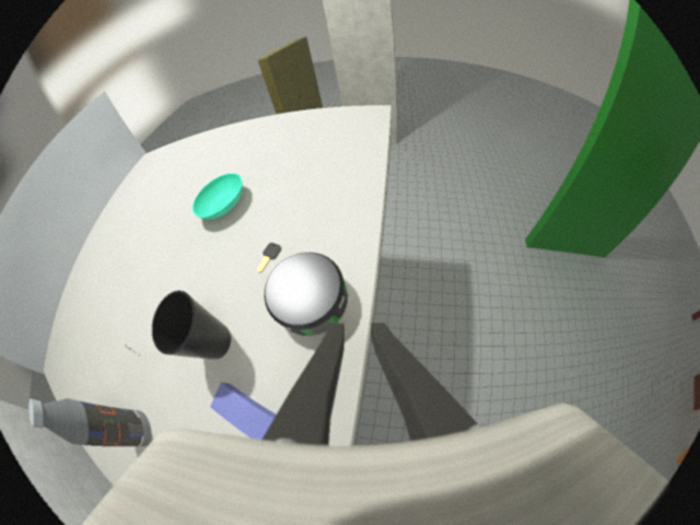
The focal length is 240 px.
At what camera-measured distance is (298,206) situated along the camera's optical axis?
33.6 cm

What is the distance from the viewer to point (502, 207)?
116.1 centimetres

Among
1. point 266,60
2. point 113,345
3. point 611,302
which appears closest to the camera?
point 113,345

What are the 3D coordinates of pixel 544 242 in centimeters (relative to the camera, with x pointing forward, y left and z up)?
(94.5, -98.8, 10.3)

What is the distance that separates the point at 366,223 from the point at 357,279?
7.9cm

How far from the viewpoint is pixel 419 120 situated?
168.4cm

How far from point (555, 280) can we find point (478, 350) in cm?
58.6

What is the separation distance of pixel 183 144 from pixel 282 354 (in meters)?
0.73

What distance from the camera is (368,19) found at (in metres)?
0.80

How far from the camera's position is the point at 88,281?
0.35 metres

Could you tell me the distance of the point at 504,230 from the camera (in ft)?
3.56

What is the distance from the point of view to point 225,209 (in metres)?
0.33

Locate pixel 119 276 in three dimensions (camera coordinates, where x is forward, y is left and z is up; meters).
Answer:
(0.332, 0.471, -0.028)

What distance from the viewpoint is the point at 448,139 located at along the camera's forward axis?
151.8 cm

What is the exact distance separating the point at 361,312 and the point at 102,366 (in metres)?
0.48

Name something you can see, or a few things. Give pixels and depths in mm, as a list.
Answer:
- bowl (218, 196): 375 mm
- can (306, 293): 227 mm
- cup (178, 325): 216 mm
- key (269, 254): 296 mm
- block (242, 411): 190 mm

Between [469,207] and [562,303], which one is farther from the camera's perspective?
[469,207]

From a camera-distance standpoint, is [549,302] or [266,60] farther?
[549,302]
